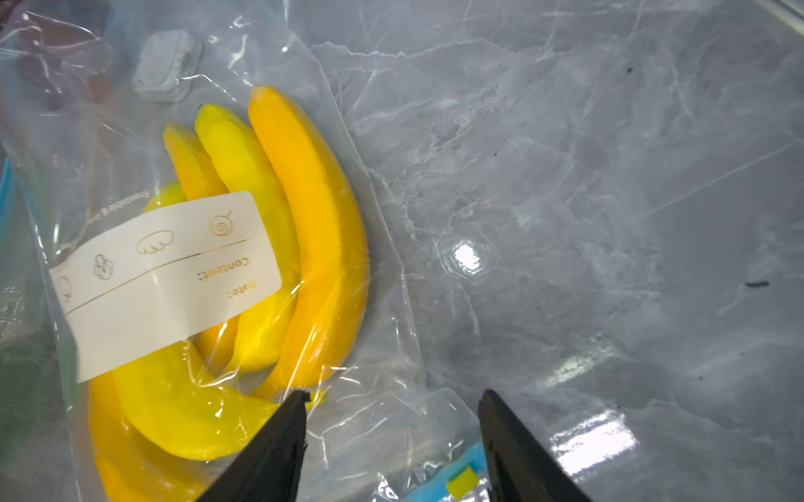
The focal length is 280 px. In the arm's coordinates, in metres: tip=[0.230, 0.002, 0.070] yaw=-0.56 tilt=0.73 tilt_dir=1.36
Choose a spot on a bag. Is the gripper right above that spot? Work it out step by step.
Bag: pixel (383, 434)
Where the gripper would land: (427, 370)
Offset right in the picture ~ -0.025 m
Offset up in the picture ~ -0.032 m
Picture right, in the arm's axes = (cos(yaw), sin(yaw)) = (cos(-0.56), sin(-0.56)) = (0.847, -0.531)
Picture up, in the arm's axes = (-sin(yaw), cos(yaw)) = (0.531, 0.847)
Move = offset right * picture right + offset up * picture up = -0.025 * (0.847, -0.531) + (-0.032) * (0.531, 0.847) = (-0.038, -0.014) m
New position = tip + move = (0.230, 0.002) + (-0.038, -0.014) = (0.192, -0.012) m
Distance to move = sqrt((-0.038)**2 + (-0.014)**2) = 0.040 m
Lined up (within 0.02 m)? 0.040 >= 0.02, so no
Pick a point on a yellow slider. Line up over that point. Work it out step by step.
Yellow slider: pixel (462, 483)
Where the gripper would land: (427, 370)
Offset right in the picture ~ 0.016 m
Offset up in the picture ~ -0.045 m
Picture right, in the arm's axes = (cos(yaw), sin(yaw)) = (cos(-0.56), sin(-0.56)) = (0.847, -0.531)
Picture up, in the arm's axes = (-sin(yaw), cos(yaw)) = (0.531, 0.847)
Move = offset right * picture right + offset up * picture up = 0.016 * (0.847, -0.531) + (-0.045) * (0.531, 0.847) = (-0.010, -0.047) m
New position = tip + move = (0.230, 0.002) + (-0.010, -0.047) = (0.220, -0.045) m
Distance to move = sqrt((-0.010)**2 + (-0.047)**2) = 0.048 m
Lined up already (within 0.02 m)? 0.048 >= 0.02, so no
